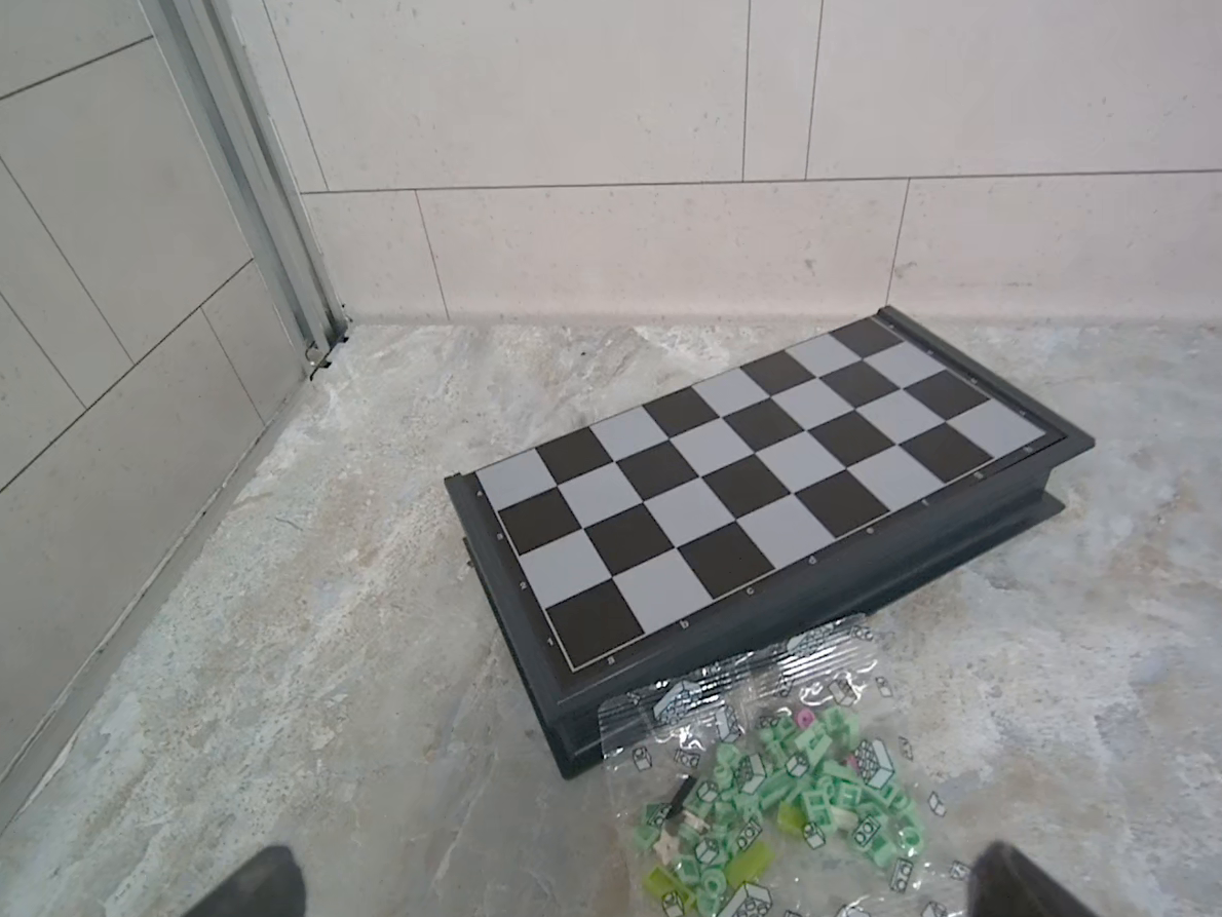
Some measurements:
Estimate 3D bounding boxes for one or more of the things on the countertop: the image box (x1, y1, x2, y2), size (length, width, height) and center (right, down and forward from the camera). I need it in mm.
1. folding chessboard: [446, 308, 1093, 775], [243, 119, 39], [67, 20, 300] mm

